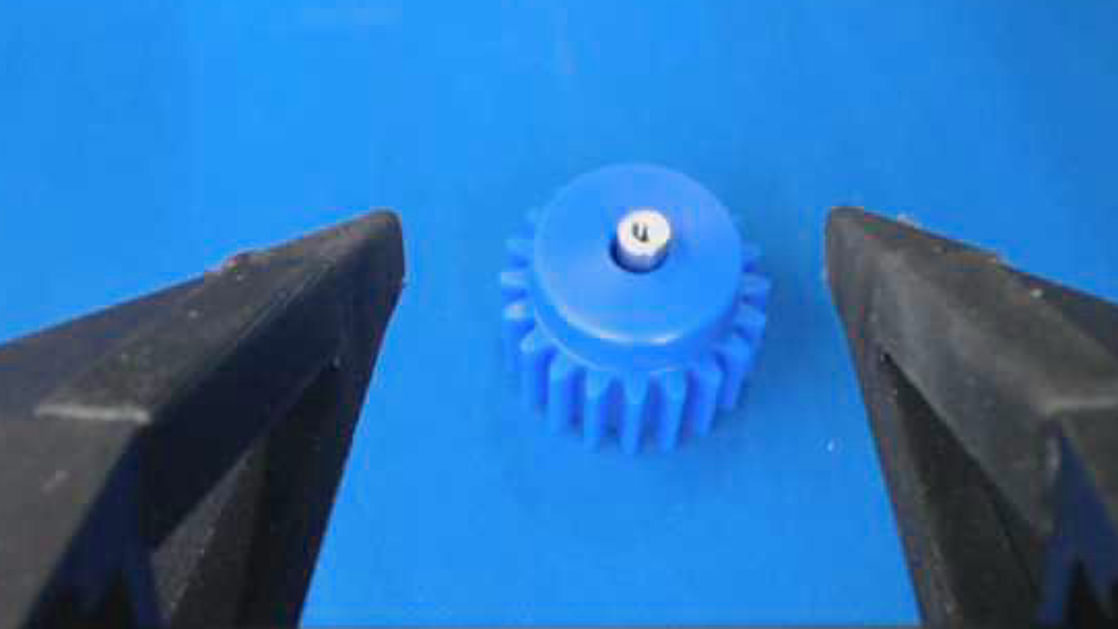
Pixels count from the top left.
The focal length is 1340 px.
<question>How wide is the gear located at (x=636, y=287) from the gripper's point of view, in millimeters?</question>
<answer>61 millimeters</answer>
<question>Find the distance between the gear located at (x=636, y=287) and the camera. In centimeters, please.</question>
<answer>30.1 centimeters</answer>
